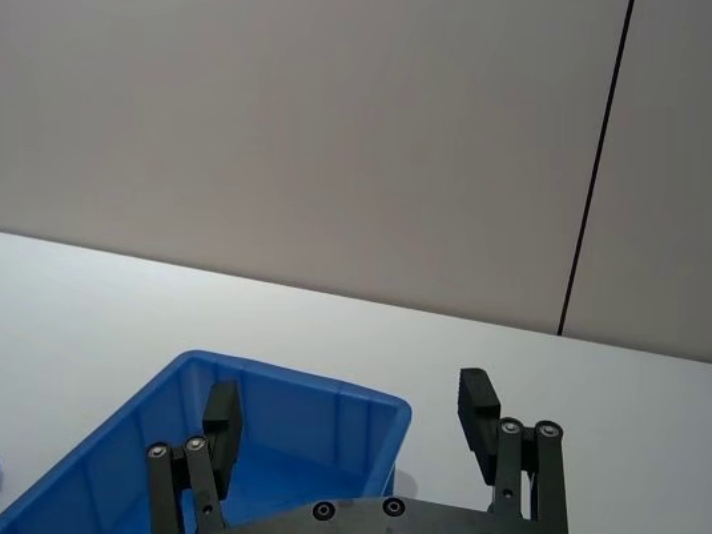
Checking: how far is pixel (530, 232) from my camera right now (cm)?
54.1 centimetres

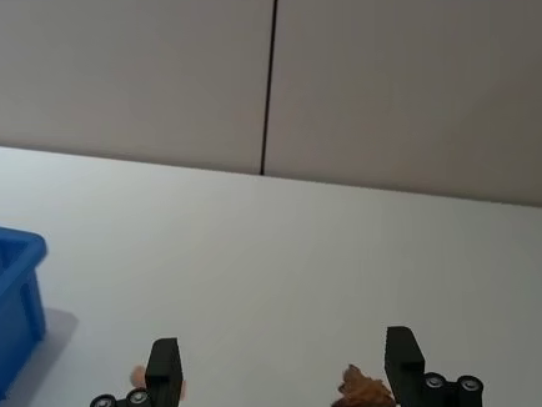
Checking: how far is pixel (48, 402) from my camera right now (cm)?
28.0 centimetres

